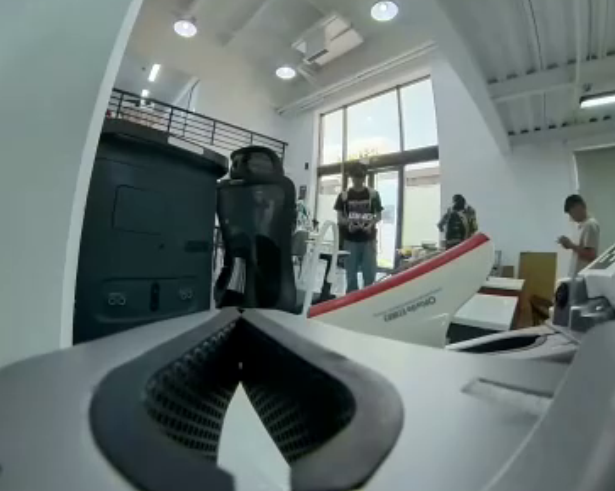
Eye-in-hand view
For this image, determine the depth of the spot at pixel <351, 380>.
approximately 0.06m
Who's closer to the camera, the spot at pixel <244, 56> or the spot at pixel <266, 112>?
the spot at pixel <244, 56>
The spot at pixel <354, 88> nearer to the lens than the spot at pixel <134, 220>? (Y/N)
N
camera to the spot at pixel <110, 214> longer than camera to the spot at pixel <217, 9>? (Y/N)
N
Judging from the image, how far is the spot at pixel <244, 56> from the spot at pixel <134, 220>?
approximately 7.11m
